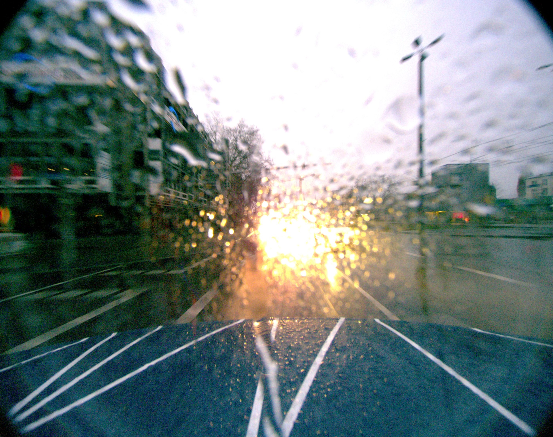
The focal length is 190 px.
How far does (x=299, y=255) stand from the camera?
908 cm

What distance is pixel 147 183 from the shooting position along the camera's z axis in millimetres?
17602

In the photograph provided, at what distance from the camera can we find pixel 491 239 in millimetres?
11393

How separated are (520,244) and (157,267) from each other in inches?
644

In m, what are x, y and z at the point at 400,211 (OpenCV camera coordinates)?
(39.63, -2.80, 62.81)

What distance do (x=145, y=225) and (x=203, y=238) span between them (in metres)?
6.93

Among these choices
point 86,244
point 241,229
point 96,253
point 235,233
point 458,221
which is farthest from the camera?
point 458,221

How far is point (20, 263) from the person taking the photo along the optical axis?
368 inches

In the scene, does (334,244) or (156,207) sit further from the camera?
(156,207)

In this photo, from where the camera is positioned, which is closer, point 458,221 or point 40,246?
point 40,246

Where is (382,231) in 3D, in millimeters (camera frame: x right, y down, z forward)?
(10047, 1072, 18604)

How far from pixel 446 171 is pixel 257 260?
186 ft

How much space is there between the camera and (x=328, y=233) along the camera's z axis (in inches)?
456

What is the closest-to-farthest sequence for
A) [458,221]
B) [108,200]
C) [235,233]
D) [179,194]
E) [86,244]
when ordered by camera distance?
[86,244] → [108,200] → [235,233] → [179,194] → [458,221]

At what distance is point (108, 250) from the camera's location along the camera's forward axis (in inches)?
451

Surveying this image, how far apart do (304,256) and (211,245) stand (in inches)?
287

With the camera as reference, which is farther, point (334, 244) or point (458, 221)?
point (458, 221)

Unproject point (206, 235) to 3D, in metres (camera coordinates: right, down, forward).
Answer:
(-7.50, 1.57, 20.60)

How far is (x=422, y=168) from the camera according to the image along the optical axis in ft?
49.4

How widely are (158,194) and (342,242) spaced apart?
16.3 metres

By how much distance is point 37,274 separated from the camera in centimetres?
693

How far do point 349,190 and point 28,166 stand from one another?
34928 millimetres

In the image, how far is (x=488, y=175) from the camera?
44.9m
